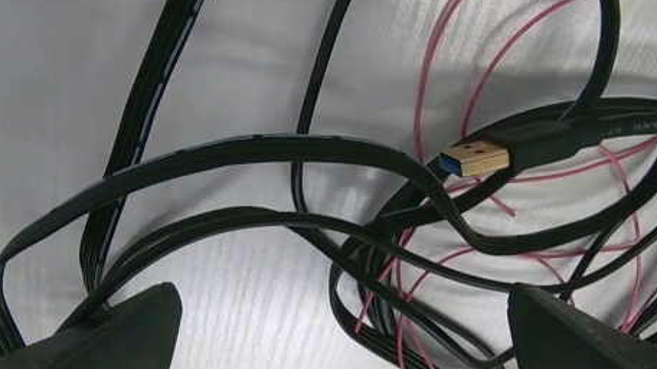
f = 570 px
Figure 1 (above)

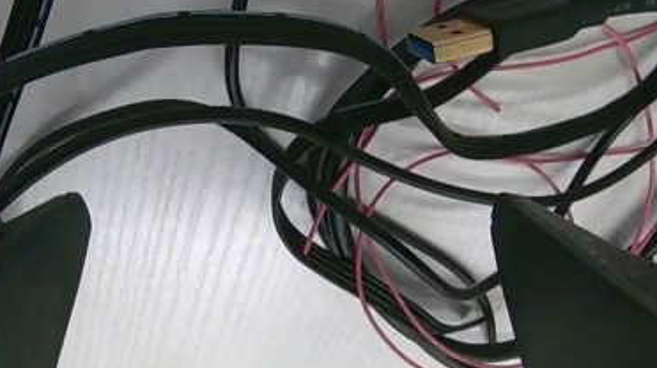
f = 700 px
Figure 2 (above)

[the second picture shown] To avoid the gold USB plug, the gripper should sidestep left.
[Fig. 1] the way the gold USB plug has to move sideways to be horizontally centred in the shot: left.
